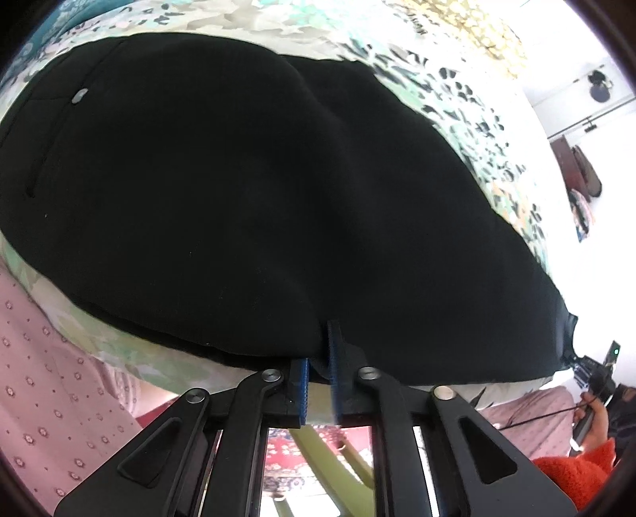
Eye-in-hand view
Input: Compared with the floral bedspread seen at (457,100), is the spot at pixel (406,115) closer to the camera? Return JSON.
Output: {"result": true}
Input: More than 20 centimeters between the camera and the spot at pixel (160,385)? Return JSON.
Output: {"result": false}
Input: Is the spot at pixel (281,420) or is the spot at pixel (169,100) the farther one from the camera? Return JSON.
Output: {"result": "spot at pixel (169,100)"}
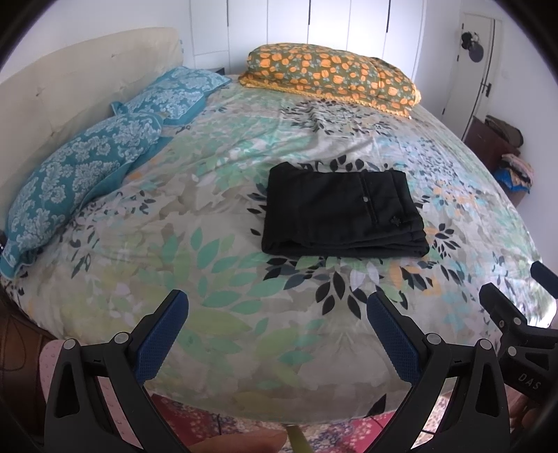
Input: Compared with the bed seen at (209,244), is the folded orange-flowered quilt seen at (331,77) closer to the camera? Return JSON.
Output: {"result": false}
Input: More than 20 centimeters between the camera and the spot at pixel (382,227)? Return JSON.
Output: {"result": true}
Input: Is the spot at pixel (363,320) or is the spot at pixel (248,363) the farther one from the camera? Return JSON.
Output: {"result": "spot at pixel (363,320)"}
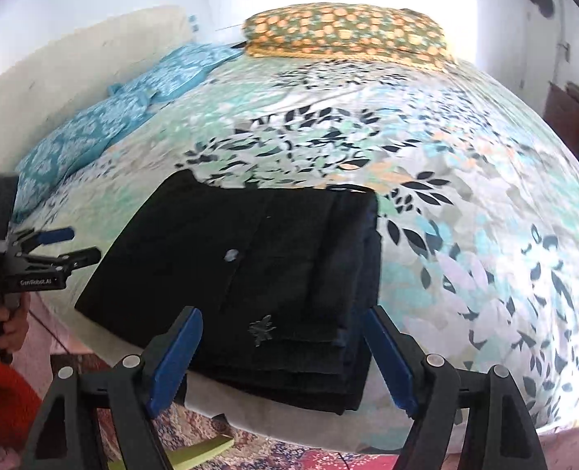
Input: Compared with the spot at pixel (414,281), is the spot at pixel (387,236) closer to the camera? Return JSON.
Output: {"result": false}
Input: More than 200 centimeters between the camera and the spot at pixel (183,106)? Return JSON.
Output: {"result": false}
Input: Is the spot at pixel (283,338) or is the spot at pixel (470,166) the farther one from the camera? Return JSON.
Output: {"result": "spot at pixel (470,166)"}
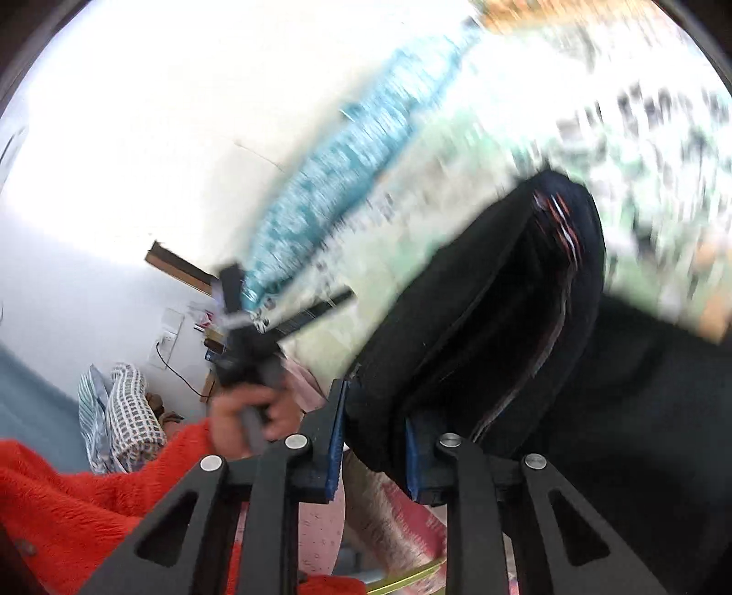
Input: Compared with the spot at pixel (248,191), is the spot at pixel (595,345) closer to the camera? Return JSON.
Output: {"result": true}
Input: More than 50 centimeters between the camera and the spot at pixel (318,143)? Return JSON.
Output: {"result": true}
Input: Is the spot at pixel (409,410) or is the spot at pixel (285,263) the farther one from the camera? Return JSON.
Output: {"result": "spot at pixel (285,263)"}
